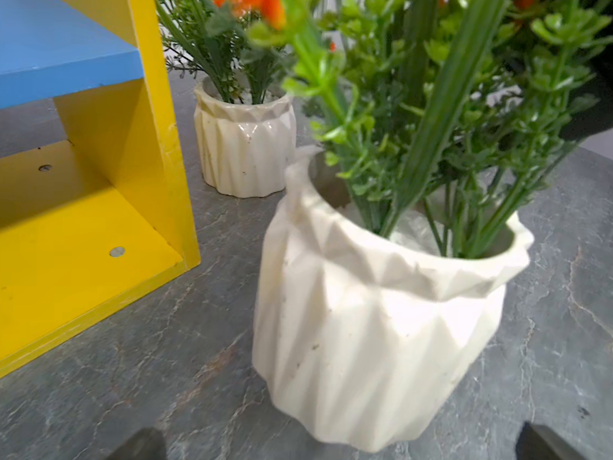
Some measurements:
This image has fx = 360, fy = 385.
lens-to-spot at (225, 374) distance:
8.7 inches
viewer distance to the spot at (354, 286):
4.6 inches
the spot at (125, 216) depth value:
11.7 inches
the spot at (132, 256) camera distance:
10.6 inches
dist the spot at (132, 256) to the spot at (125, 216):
1.7 inches
